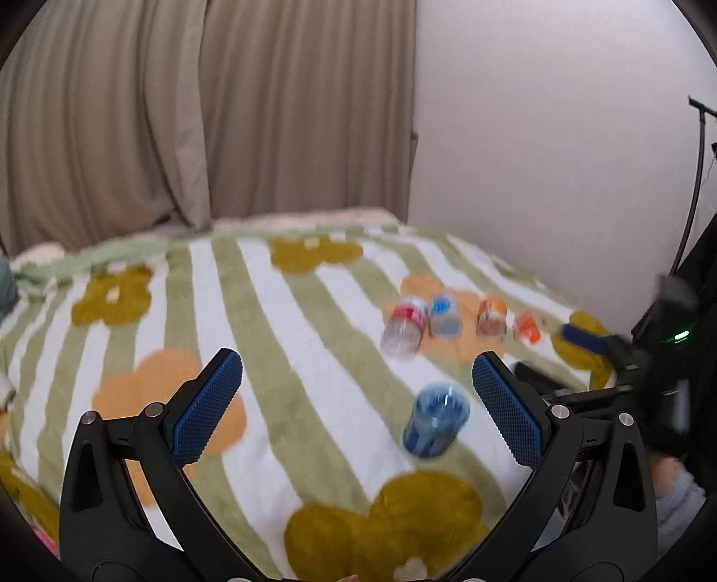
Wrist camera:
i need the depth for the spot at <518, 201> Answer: ~81.4 centimeters
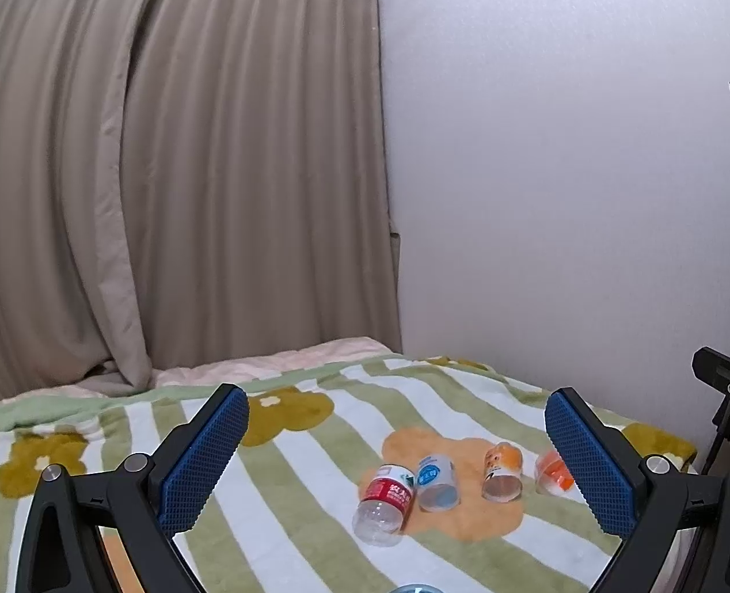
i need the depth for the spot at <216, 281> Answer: ~109.1 centimeters
